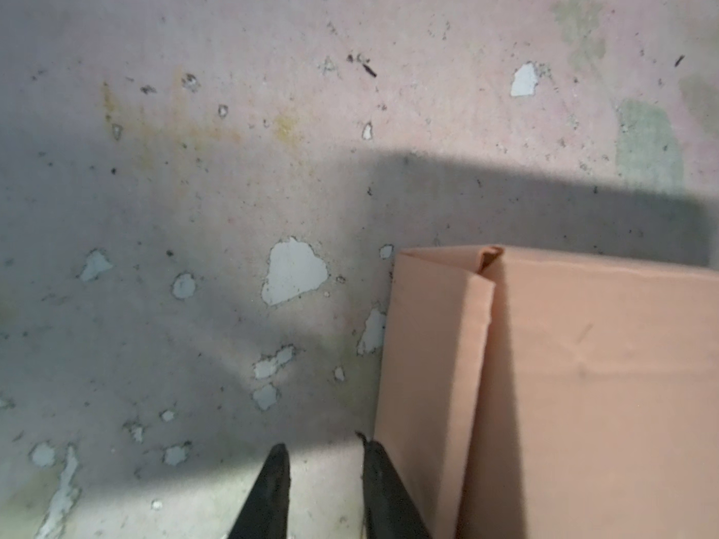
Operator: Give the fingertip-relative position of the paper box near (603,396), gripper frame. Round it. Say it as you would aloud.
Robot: Seven centimetres to the right / two centimetres up / zero centimetres forward
